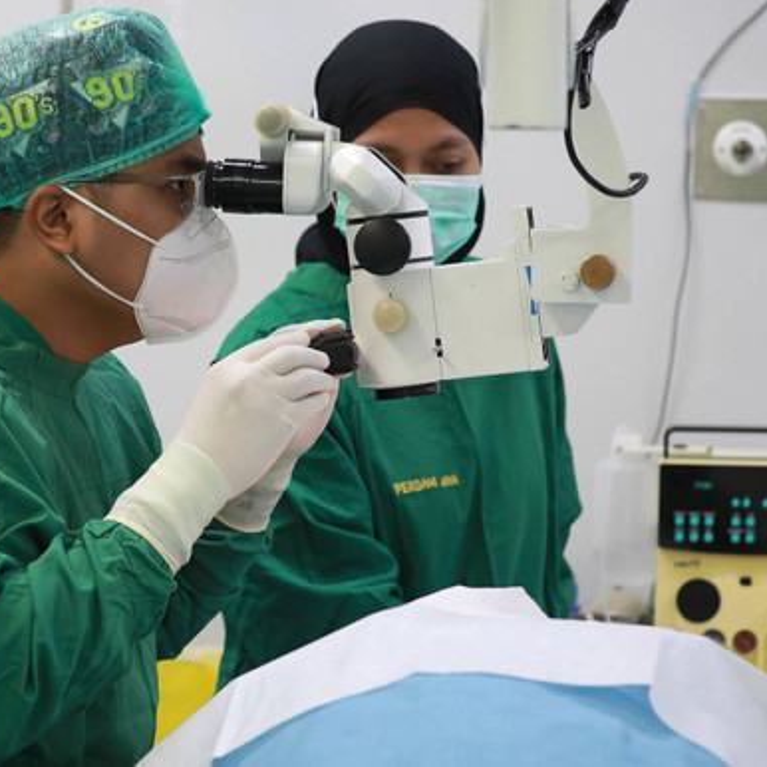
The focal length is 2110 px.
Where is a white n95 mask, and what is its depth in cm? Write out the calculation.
Pixel: (177, 275)
Opposite edges: (130, 306), (231, 241)
Apparent span = √((231 − 130)² + (306 − 241)²) = 120 px
Actual span ≈ 11.1 cm
Distance from the camera = focal length × actual span ÷ apparent span = 2110 × 11.1 ÷ 120 = 195.2 cm
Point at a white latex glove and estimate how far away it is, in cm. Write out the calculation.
Pixel: (227, 440)
Opposite edges: (144, 537), (310, 334)
Apparent span = √((310 − 144)² + (537 − 334)²) = 262 px
Actual span ≈ 22.1 cm
Distance from the camera = focal length × actual span ÷ apparent span = 2110 × 22.1 ÷ 262 = 178.0 cm
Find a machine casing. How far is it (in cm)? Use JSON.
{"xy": [760, 561], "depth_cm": 269.8}
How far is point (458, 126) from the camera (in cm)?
237.3
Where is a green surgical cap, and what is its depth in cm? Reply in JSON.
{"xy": [58, 110], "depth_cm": 186.7}
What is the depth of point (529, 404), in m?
2.342
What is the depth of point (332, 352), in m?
1.902
